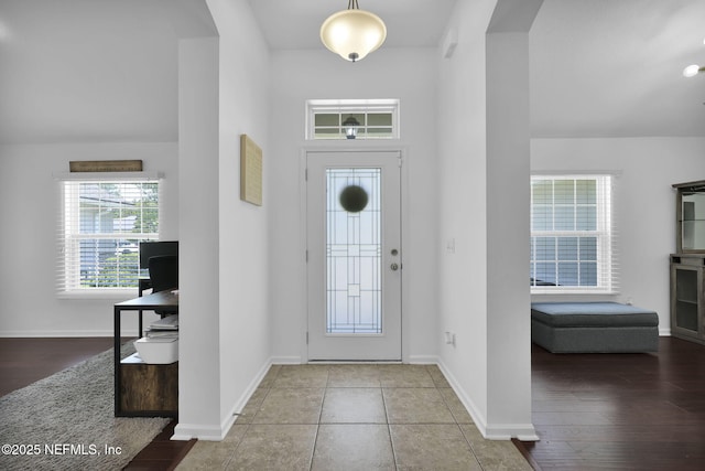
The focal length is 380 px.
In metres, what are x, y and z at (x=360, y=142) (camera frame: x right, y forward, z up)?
(0.08, 3.64, 0.89)

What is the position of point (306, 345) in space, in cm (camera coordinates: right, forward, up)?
(-44, 362, -105)

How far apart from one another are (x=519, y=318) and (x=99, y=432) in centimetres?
257

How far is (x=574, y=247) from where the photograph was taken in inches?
184

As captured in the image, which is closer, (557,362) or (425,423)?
(425,423)

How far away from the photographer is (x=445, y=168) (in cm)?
328

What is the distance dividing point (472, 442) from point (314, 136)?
2919 millimetres

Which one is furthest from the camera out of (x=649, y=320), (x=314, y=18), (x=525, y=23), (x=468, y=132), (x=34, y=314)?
(x=34, y=314)

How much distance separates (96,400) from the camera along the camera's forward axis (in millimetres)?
2684

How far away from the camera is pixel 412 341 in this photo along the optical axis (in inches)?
142

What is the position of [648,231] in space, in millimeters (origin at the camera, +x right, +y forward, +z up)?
(3547, 4547, 53)

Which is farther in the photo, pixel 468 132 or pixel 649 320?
pixel 649 320

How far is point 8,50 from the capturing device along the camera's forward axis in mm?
3348

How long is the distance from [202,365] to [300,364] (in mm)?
1465

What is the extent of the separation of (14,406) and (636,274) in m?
6.08

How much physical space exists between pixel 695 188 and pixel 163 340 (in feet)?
18.4

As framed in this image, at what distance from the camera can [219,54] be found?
226cm

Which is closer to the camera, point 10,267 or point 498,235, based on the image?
point 498,235

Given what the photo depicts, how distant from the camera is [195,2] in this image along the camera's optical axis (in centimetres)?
204

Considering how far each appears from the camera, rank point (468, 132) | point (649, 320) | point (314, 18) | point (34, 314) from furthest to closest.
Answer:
point (34, 314) > point (649, 320) > point (314, 18) > point (468, 132)

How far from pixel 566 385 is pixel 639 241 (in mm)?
2583

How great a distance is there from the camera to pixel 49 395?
9.13 feet

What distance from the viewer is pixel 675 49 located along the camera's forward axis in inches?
138
